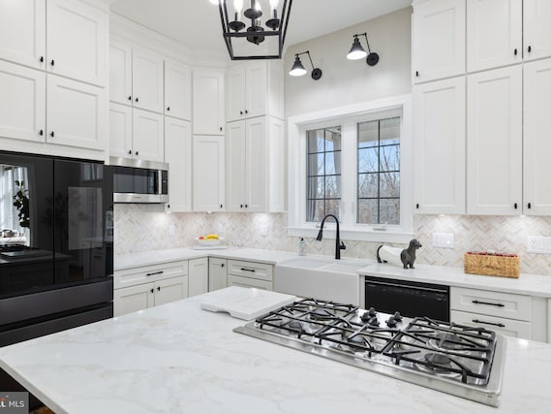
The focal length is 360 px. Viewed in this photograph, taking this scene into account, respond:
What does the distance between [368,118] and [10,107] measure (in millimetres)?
2897

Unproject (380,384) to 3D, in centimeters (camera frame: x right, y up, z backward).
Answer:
(28, -47, -95)

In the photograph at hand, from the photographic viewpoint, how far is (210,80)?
13.1 ft

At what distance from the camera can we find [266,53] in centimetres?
374

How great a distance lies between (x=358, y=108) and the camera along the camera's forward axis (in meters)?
3.42

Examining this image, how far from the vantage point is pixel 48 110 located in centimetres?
251

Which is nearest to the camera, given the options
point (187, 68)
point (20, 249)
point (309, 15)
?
point (20, 249)

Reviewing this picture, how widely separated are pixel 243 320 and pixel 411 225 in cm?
218

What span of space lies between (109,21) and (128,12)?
19 centimetres

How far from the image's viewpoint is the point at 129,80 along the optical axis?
11.0ft

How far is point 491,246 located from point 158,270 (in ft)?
9.24

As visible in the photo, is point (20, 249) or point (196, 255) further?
point (196, 255)

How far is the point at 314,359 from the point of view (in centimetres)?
110

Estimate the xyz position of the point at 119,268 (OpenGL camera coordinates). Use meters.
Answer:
(-1.29, -0.50, -2.92)

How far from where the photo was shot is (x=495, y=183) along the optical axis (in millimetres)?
2512

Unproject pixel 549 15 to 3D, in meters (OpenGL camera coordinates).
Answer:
(1.78, 1.25, -2.34)

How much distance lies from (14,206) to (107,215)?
601mm

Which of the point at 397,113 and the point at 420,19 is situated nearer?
the point at 420,19

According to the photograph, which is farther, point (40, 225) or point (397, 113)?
point (397, 113)

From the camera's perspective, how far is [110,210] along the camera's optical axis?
270 cm

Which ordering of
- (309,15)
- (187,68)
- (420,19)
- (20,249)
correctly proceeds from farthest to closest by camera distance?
(187,68), (309,15), (420,19), (20,249)

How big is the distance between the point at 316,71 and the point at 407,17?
3.11ft

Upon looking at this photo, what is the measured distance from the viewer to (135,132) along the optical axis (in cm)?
340
